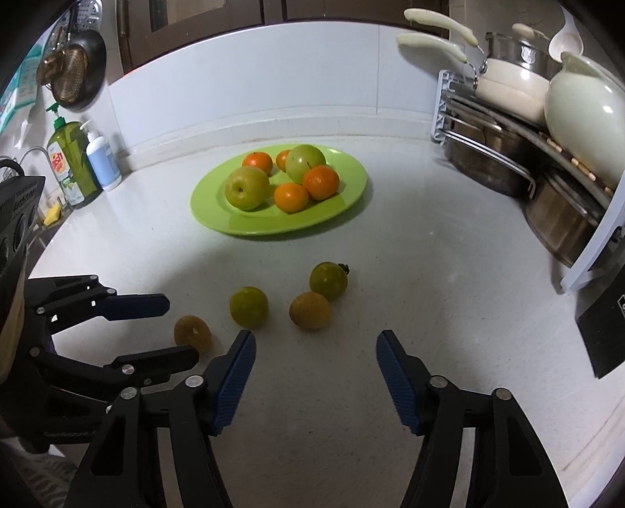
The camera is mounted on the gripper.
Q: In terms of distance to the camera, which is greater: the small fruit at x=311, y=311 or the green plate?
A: the green plate
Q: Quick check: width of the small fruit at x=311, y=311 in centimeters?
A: 2.9 cm
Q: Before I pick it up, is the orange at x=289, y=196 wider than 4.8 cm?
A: no
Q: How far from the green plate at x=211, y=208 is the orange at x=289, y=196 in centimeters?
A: 9.6 cm
